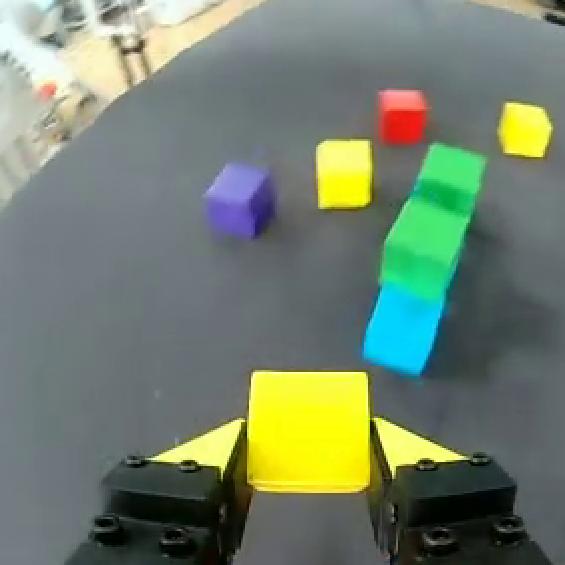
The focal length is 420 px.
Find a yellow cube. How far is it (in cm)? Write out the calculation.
Pixel: (307, 432)
Opposite edges: (247, 432), (371, 432)
Size in pixels = 371 − 247 = 124 px
True size ≈ 3.1 cm
Distance from the camera = focal length × true size / size in pixels = 420 × 3.1 / 124 = 10.5 cm
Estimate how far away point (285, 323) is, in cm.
22.2
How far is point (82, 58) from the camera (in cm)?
242.6
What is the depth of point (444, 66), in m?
0.384
